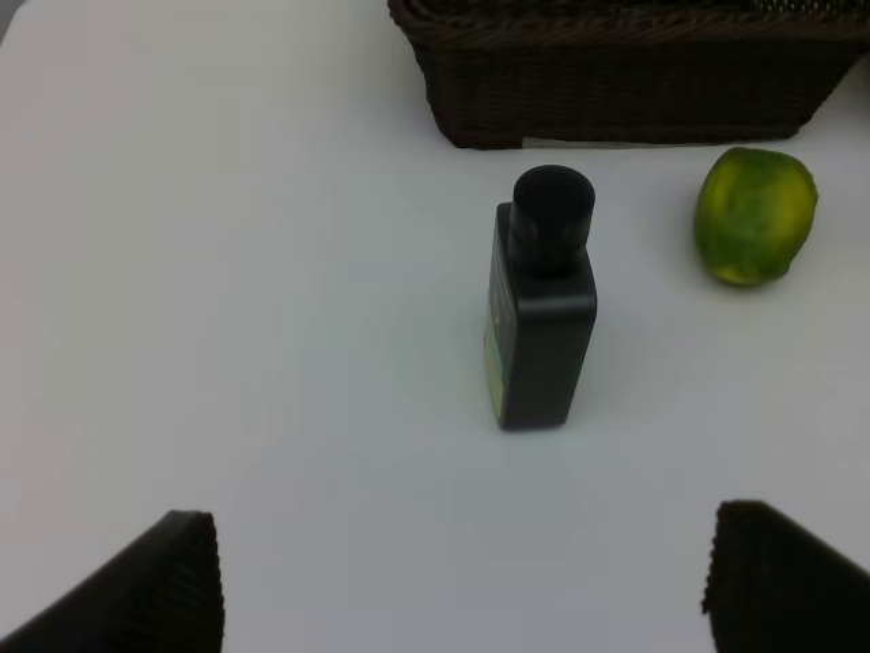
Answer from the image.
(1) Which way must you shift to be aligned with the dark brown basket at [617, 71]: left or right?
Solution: right
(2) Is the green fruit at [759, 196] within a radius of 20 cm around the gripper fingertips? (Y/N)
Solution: N
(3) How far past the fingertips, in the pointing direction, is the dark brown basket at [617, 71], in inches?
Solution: around 15.3 in
